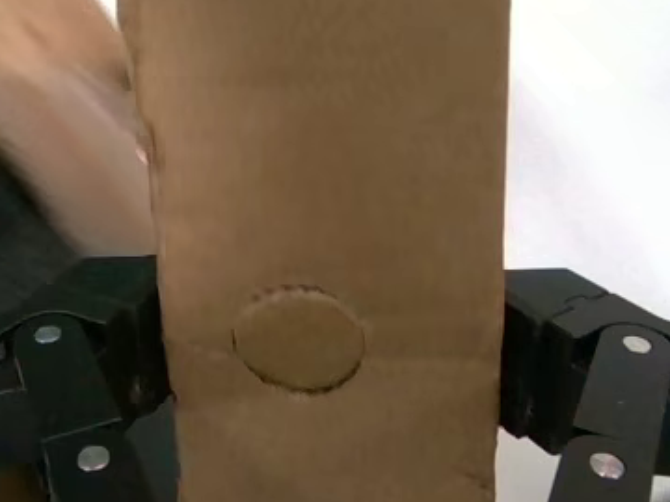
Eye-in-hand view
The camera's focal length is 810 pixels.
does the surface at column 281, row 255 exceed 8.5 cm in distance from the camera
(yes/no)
Yes
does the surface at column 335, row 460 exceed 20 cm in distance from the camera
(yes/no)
No
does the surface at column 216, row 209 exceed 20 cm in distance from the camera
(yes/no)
No
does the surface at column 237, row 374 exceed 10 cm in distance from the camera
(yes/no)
Yes
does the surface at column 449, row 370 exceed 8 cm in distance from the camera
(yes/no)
Yes
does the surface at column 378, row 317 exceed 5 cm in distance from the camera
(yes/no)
Yes
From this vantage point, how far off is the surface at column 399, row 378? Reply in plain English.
Close to 13.5 cm.
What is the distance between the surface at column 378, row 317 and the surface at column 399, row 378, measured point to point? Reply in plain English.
Roughly 1.1 cm.
